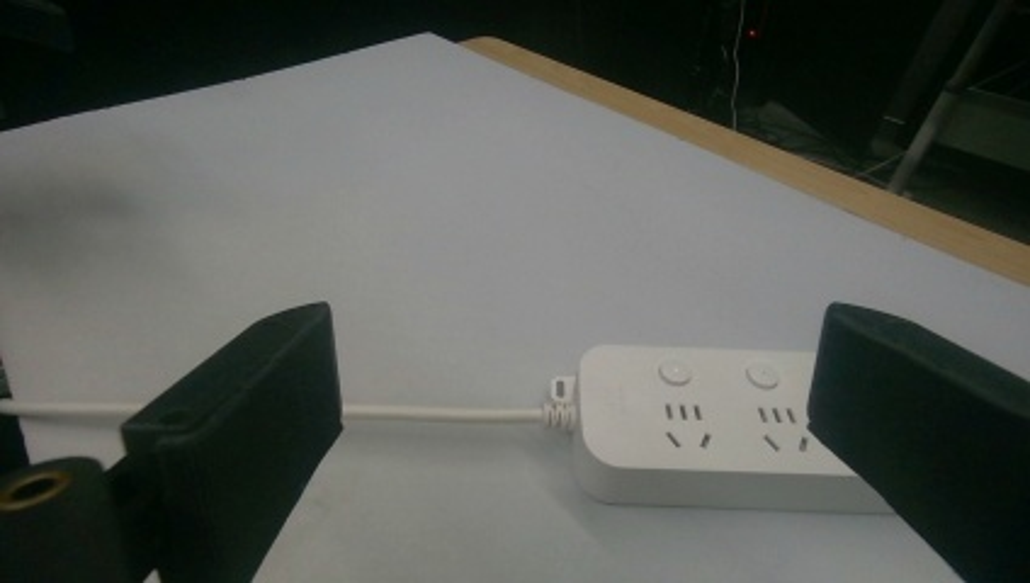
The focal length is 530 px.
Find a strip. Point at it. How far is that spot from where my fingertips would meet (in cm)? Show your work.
Where the fingertips would meet: at (555, 322), depth: about 11.2 cm
Strip: at (705, 426), depth: about 22.7 cm
Ahead = object depth - fingertip depth = 22.7 - 11.2 = 11.5 cm
Right of the fingertips: about 7.4 cm
Down from the fingertips: about 5.2 cm
Total distance = sqrt(ahead^2 + right^2 + down^2) = sqrt(11.5^2 + 7.4^2 + 5.2^2) = 14.6 cm
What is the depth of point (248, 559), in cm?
6.6
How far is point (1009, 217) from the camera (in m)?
1.553
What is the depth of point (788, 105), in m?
1.647
